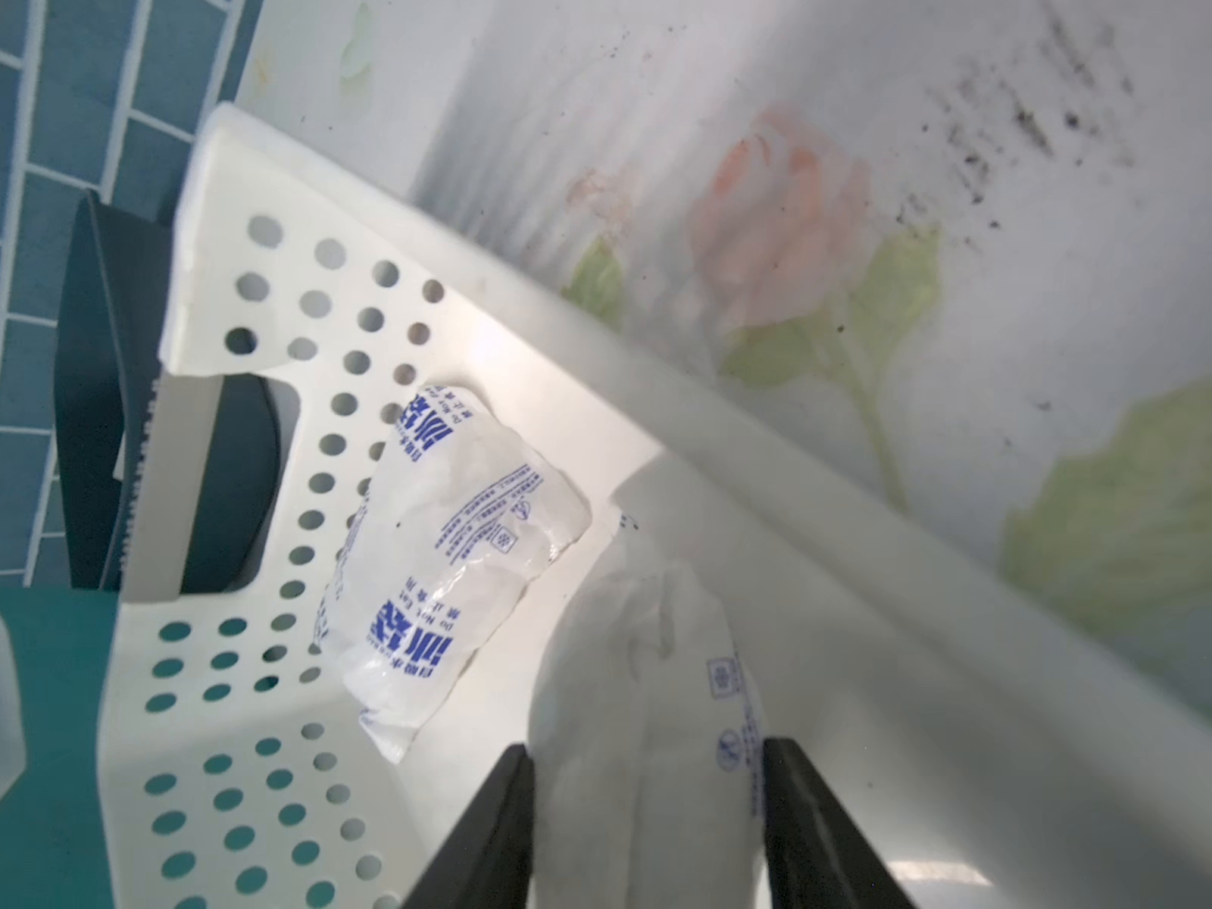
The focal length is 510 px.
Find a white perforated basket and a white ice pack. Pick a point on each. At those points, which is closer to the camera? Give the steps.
White perforated basket: pixel (1021, 774), depth ≈ 9.6 cm
White ice pack: pixel (471, 513), depth ≈ 15.4 cm
Comparison: 9.6 < 15.4
Closer to the camera: white perforated basket
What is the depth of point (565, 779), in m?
0.081
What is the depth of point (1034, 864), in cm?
9.4
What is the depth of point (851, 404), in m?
0.115
